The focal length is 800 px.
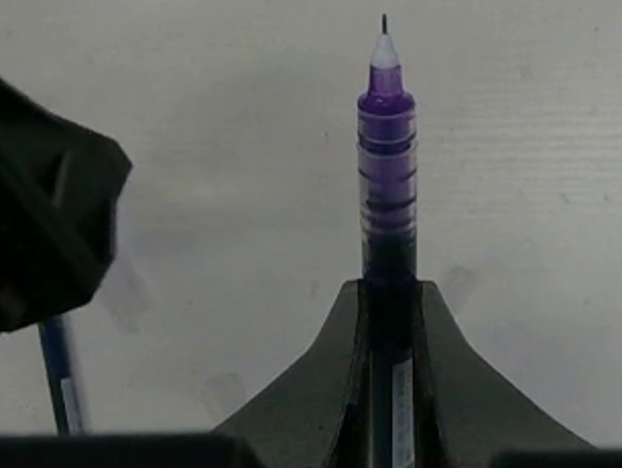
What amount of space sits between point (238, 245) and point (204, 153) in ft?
0.144

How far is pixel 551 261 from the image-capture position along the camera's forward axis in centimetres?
31.9

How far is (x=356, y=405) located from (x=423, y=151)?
24.9cm

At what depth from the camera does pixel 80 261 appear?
211 millimetres

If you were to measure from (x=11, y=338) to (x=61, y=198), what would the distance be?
188mm

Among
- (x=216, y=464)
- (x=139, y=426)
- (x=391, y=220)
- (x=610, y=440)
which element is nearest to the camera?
(x=216, y=464)

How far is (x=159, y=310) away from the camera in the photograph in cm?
36.7

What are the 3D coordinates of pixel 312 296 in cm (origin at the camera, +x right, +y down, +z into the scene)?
(0.1, 2.6, 34.7)

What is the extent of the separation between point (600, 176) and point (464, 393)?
0.796 feet

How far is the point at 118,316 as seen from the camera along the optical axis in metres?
0.372

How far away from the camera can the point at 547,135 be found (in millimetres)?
320

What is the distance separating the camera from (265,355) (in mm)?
353

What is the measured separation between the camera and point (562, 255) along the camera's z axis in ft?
1.042

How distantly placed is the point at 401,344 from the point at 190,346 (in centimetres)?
23.5

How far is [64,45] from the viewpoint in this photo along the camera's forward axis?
384 mm

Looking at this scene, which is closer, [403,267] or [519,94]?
[403,267]

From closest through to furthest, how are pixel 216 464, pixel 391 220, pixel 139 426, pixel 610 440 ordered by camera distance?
pixel 216 464 → pixel 391 220 → pixel 610 440 → pixel 139 426

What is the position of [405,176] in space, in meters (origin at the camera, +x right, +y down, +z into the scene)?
(0.015, -0.009, 0.128)

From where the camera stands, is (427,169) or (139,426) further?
(139,426)

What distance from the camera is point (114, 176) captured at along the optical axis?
10.00 inches

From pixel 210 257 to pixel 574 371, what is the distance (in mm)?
163

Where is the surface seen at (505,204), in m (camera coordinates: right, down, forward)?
(0.080, -0.012, 0.325)
